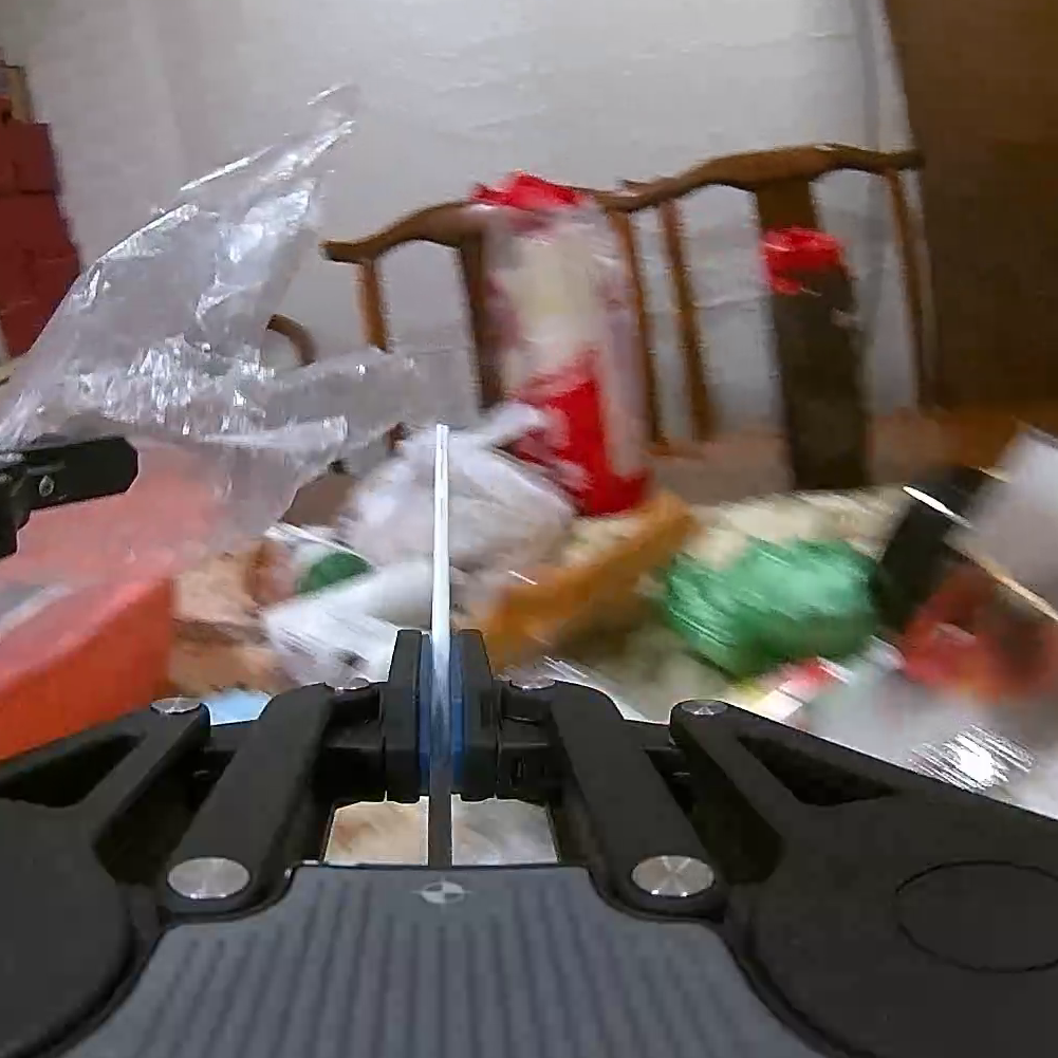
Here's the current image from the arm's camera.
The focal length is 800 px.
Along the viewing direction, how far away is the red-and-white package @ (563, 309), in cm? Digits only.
51.6
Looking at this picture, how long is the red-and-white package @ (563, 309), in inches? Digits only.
9.1
